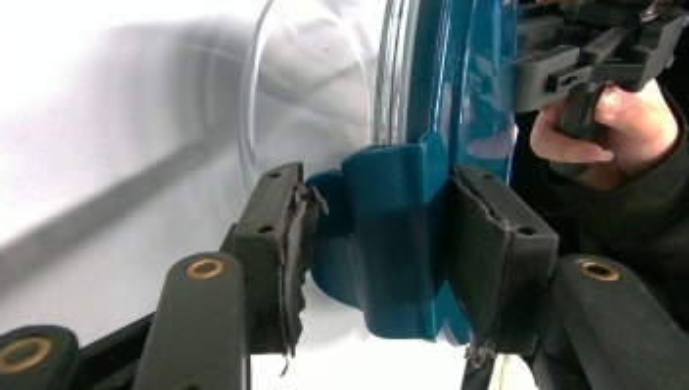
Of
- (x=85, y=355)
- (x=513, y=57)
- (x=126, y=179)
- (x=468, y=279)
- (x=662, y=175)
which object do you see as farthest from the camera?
(x=662, y=175)

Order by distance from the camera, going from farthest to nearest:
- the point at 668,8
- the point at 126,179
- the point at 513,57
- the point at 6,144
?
the point at 668,8 > the point at 513,57 > the point at 126,179 > the point at 6,144

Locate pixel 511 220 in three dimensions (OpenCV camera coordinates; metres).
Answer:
(0.031, 0.005, 0.079)

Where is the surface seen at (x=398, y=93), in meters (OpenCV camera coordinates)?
(0.013, -0.024, 0.102)

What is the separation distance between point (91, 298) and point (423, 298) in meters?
0.089

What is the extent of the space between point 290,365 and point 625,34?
0.728 feet

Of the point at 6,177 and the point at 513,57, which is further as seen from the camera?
the point at 513,57

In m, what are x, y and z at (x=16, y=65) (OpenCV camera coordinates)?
(-0.096, -0.038, 0.121)

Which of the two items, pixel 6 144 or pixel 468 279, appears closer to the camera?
pixel 468 279

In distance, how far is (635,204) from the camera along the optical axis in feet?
0.999

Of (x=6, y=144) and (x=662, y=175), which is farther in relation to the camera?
(x=662, y=175)

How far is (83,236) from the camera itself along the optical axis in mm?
118

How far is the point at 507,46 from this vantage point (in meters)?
0.179

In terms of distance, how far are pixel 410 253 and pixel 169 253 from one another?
3.14 inches

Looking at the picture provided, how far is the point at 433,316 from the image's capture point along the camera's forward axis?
10.5 cm

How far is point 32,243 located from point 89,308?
22 mm

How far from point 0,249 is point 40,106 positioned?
4.4cm

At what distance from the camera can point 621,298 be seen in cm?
6.3

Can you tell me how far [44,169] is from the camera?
0.117 metres

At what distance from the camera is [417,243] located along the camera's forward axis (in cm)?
9.8

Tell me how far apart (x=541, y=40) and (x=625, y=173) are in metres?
0.125

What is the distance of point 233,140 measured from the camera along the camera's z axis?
17.2 cm

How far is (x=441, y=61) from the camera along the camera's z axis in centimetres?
9.8
